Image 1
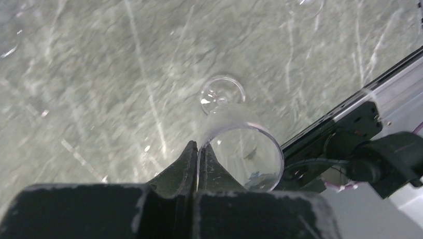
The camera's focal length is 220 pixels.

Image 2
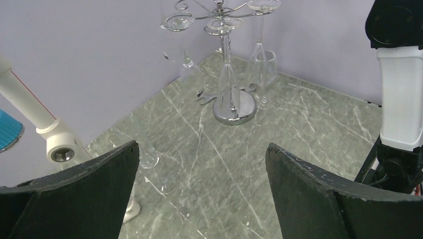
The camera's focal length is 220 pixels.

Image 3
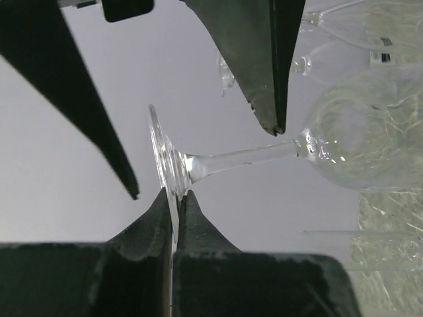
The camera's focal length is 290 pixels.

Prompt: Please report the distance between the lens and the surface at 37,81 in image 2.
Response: around 56.8 cm

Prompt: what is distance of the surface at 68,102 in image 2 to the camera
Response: around 64.2 cm

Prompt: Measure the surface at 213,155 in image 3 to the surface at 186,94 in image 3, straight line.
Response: around 15.6 cm

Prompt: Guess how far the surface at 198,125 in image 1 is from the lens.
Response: around 35.0 cm

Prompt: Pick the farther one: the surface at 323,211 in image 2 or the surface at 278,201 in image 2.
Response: the surface at 278,201 in image 2

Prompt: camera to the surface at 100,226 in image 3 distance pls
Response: around 70.3 cm

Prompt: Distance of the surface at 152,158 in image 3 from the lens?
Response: around 68.6 cm

